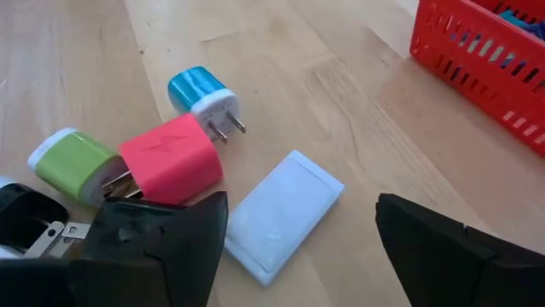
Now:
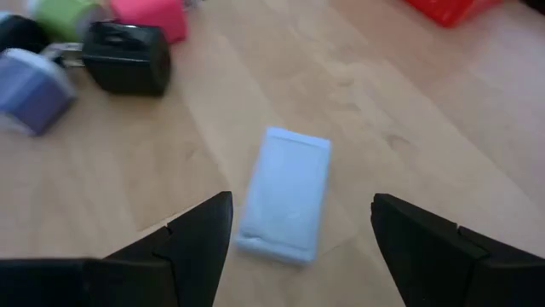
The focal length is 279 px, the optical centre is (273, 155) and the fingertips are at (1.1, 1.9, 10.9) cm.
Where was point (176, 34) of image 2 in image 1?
[211, 181]
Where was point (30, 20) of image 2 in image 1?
[34, 191]
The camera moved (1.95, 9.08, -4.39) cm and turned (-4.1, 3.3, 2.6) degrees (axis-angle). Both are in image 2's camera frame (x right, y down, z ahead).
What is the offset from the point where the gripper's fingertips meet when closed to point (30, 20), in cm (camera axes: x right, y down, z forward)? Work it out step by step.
Same point in image 1: (34, 191)
Lens distortion: small
With the camera's turn undone = (34, 191) rotated by (4.1, -3.3, -2.6) degrees = (8, 184)
Shift in y = 184 - 20 = 164 px
Pixels from centre = 184 - 155 = 29 px
Depth = (focal length * move down - pixels from centre * move ahead) / shift = (279 * 9.08 - 29 * (-4.39)) / 164 = (2533.32 - (-127.31)) / 164 = 2660.63 / 164 = 16.2 cm
Right of the camera: about -14.3 cm
Down from the camera: about -8.0 cm
Offset = (right, down, depth) - fingertips = (-14.3, -8.0, 16.2) - (1.1, 1.9, 10.9) = (-15.4, -9.9, 5.3) cm
Between the fingers? no
